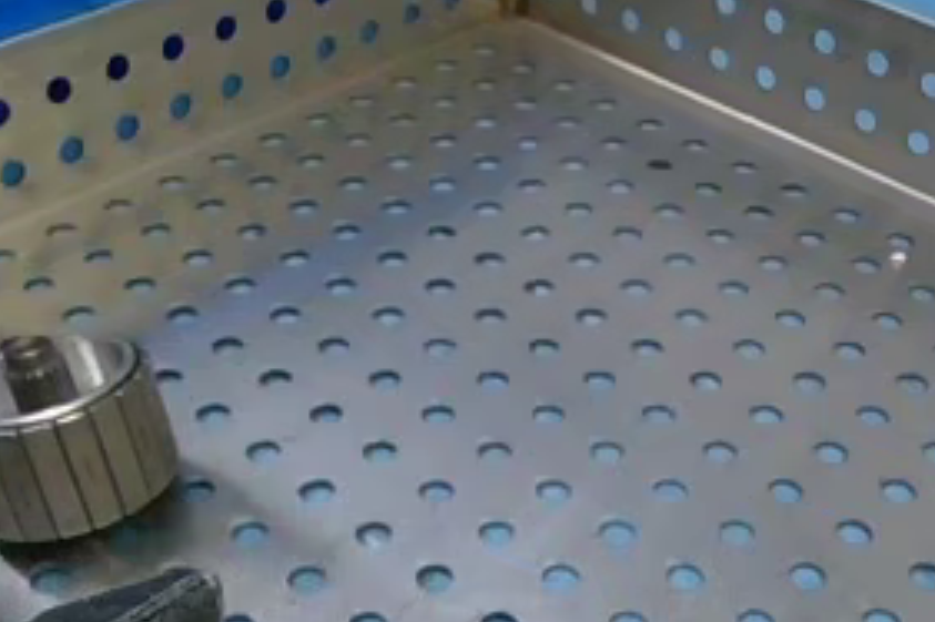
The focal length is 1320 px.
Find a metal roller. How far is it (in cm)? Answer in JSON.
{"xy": [58, 437], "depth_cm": 21.2}
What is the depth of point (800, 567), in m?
0.233
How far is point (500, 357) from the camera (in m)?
0.270
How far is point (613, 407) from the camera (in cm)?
26.0
